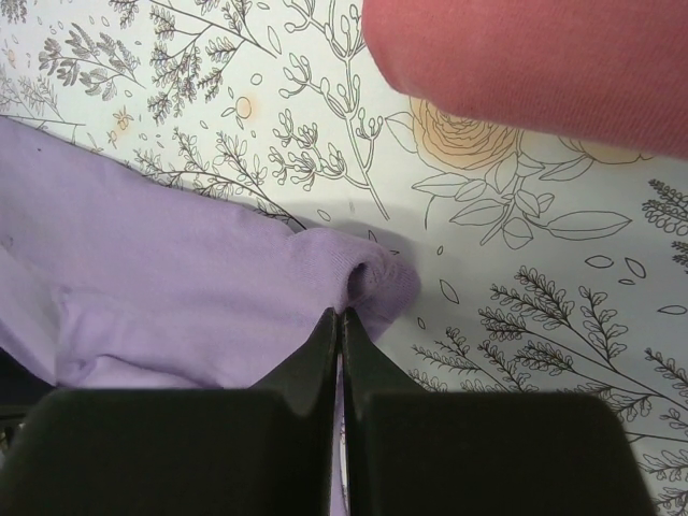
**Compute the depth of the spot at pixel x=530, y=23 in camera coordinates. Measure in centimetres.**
The camera sees the spot at pixel x=530, y=23 at a depth of 7.3 centimetres.

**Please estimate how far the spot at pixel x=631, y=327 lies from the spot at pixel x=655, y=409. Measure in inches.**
As the crow flies, the spot at pixel x=631, y=327 to the spot at pixel x=655, y=409 is 1.0 inches.

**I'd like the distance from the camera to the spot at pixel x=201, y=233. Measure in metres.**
From where the picture was taken, the spot at pixel x=201, y=233 is about 0.201 metres away.

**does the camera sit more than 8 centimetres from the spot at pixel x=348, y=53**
yep

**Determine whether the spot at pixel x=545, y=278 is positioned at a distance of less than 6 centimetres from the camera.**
nope

